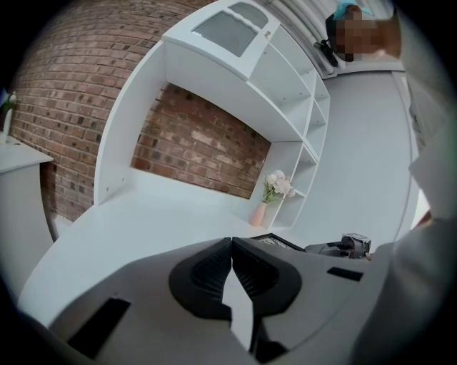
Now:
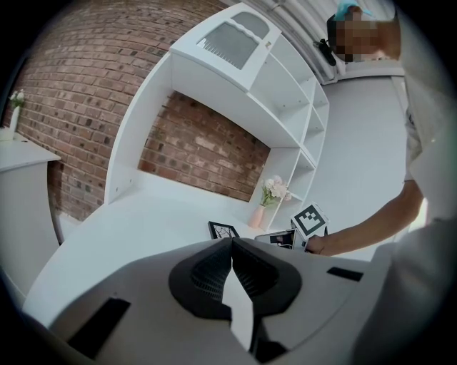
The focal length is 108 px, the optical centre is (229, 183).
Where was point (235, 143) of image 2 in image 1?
[234, 137]
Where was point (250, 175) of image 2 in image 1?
[250, 170]
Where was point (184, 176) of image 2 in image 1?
[181, 173]
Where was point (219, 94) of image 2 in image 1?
[216, 84]
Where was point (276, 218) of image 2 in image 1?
[279, 215]
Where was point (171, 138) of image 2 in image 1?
[166, 133]
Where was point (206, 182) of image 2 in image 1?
[204, 178]
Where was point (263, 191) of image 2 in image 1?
[265, 187]
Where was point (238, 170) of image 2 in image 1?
[237, 166]
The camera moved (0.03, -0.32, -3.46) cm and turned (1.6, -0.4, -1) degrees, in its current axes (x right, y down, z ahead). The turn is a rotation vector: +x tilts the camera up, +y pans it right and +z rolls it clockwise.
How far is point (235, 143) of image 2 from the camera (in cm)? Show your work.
In image 1: (234, 137)
Lens distortion: small
With the camera's turn undone = (234, 137) rotated by (-1.6, 0.4, 1) degrees = (235, 141)
Parallax in y = 141 − 143 = -2 px, too small to triangulate
Estimated depth ≈ 66.8 cm
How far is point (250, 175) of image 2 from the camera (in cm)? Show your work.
In image 1: (250, 170)
Lens distortion: small
With the camera's turn undone = (250, 170) rotated by (-1.6, 0.4, 1) degrees = (251, 173)
Parallax in y = 173 − 175 = -2 px, too small to triangulate
Estimated depth ≈ 78.0 cm
